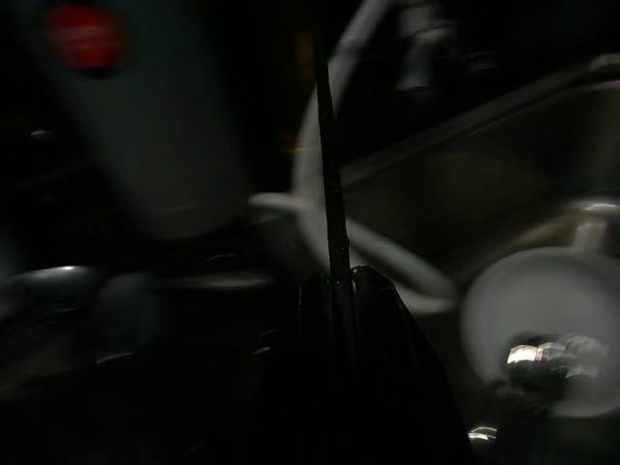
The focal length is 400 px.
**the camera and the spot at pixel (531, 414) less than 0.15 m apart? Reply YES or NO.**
NO

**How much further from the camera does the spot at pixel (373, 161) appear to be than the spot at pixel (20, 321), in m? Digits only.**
0.121

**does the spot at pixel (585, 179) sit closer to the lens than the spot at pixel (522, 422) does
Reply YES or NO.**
NO

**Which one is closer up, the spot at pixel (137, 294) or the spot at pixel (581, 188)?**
spot at pixel (137, 294)

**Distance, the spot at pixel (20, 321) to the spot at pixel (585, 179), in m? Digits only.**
0.610

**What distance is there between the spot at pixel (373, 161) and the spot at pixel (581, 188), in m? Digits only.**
0.314

